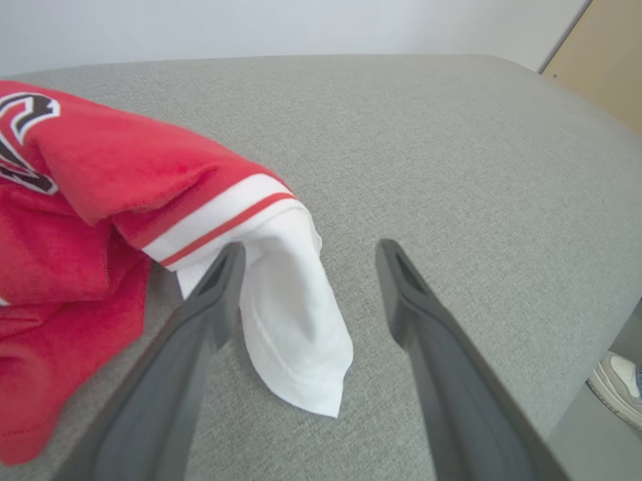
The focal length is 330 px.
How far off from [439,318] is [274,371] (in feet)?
0.373

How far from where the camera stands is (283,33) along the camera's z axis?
645 mm

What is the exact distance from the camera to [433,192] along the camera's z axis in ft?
1.048

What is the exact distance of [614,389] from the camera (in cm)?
63.8

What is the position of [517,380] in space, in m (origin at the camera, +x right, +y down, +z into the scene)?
(0.127, 0.091, 0.216)

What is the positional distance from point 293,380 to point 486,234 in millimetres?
221

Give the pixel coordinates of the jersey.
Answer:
(292, 321)

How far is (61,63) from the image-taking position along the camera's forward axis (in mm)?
491

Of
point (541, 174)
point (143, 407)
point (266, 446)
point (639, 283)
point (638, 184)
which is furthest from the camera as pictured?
point (638, 184)

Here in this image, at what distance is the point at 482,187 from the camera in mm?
348

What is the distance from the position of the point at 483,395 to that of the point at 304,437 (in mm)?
132

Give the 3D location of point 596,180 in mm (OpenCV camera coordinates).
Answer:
(338, -74, 433)

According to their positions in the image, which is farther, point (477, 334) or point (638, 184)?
point (638, 184)

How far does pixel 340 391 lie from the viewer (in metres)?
0.172

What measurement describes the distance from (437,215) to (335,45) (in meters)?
0.560

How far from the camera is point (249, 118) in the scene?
33.3 cm

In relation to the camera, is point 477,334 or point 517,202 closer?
point 477,334

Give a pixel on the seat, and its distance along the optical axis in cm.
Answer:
(466, 168), 36.5 cm

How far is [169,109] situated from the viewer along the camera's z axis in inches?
12.52
